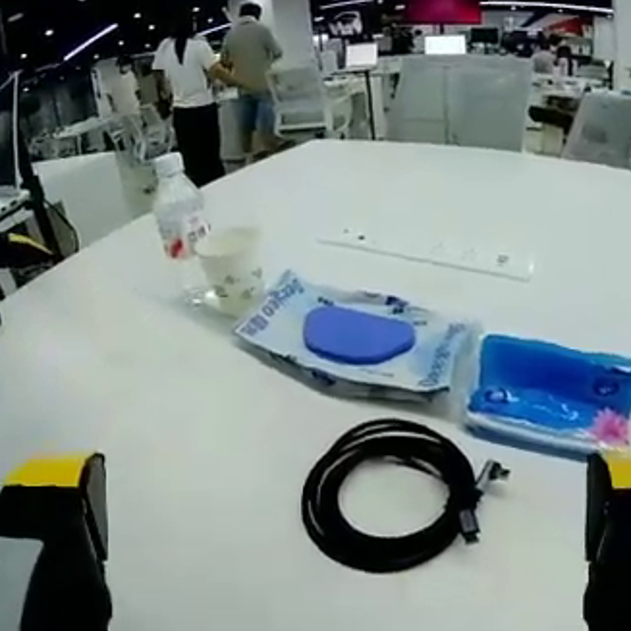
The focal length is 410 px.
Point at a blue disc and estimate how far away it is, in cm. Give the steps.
Pixel: (348, 336)
Edge pixels: (303, 327), (409, 349)
Apparent size = sqrt((409 - 303)**2 + (349 - 327)**2) = 108 px
Physical size ~ 10.9 cm
Depth = focal length * physical size / apparent size = 410 * 10.9 / 108 = 41.4 cm
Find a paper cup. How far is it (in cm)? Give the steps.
Pixel: (228, 251)
Edge pixels: (206, 275), (262, 268)
Apparent size = sqrt((262 - 206)**2 + (275 - 268)**2) = 56 px
Physical size ~ 6.2 cm
Depth = focal length * physical size / apparent size = 410 * 6.2 / 56 = 45.4 cm
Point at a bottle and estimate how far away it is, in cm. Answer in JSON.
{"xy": [180, 217], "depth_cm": 44.0}
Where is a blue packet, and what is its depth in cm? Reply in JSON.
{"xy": [541, 396], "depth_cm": 27.5}
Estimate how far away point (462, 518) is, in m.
0.218
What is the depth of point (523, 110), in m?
0.981
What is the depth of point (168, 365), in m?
0.394
